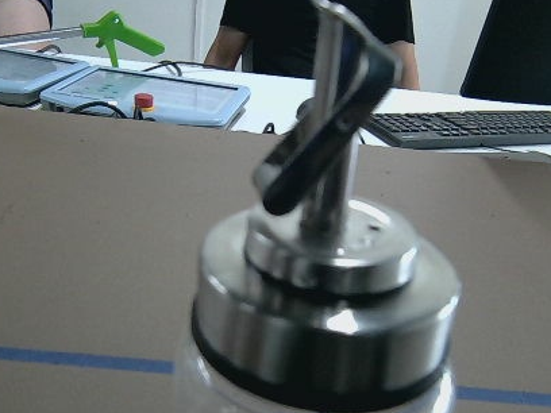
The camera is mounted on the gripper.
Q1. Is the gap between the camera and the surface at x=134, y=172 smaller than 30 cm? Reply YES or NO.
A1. NO.

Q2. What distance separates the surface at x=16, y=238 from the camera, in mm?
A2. 434 mm.

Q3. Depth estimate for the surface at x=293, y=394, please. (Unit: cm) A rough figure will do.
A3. 10 cm.

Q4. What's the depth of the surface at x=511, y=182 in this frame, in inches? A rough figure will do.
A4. 26 in.

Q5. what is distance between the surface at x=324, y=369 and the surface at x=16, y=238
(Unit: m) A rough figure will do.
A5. 0.38 m.

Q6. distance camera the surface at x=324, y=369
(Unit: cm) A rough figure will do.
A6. 10 cm.

